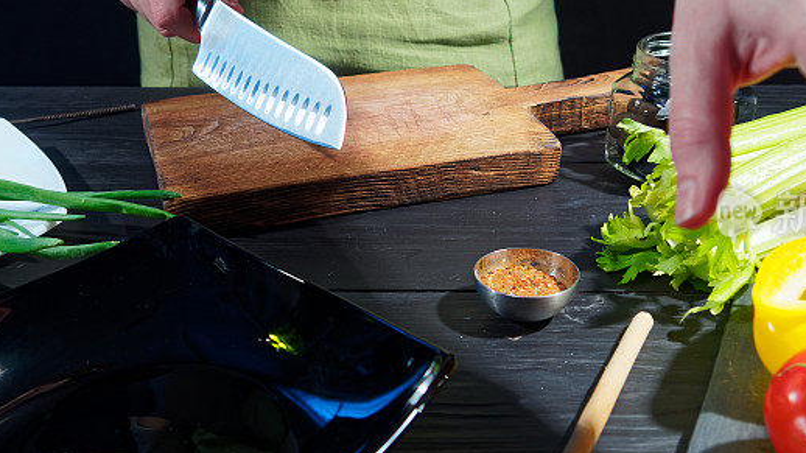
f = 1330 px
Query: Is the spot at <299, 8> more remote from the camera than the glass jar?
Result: Yep.
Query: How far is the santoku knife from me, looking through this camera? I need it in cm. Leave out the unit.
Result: 77.3
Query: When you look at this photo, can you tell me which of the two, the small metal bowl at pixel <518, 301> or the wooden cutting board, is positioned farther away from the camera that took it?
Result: wooden cutting board
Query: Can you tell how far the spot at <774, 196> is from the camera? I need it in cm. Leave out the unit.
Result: 75.3
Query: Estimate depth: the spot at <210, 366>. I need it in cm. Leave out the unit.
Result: 63.4
